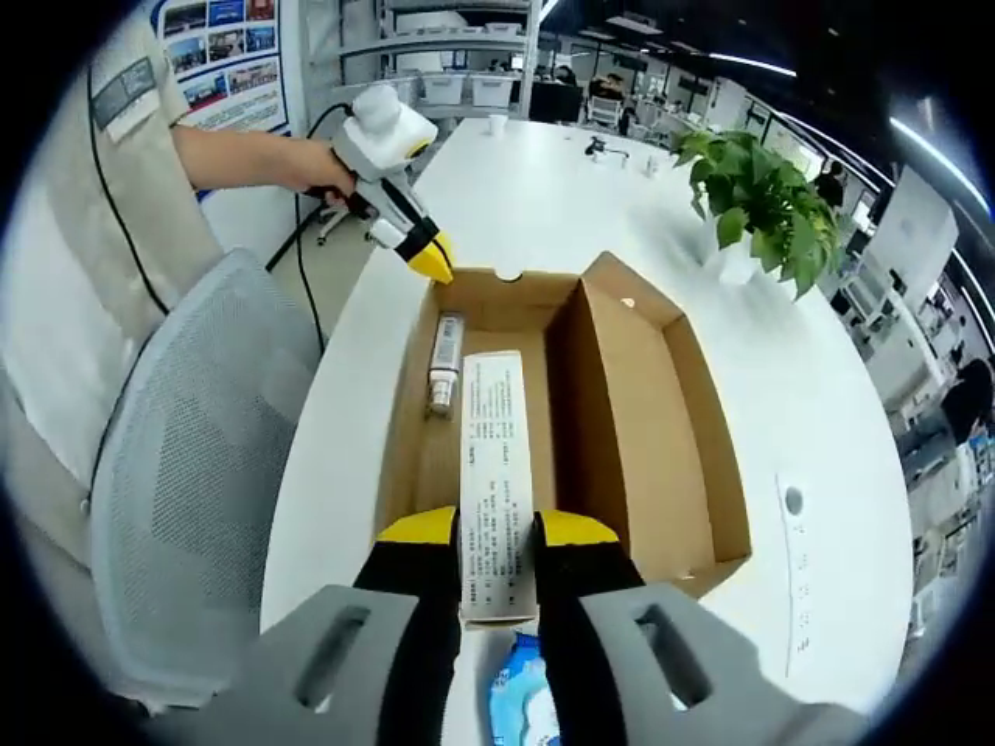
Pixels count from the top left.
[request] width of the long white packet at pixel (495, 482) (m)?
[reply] approximately 0.025 meters
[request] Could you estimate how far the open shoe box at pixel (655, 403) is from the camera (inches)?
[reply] approximately 11.1 inches
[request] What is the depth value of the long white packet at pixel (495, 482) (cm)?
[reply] approximately 11.1 centimeters
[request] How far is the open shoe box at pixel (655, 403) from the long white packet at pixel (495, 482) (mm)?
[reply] approximately 227 millimeters
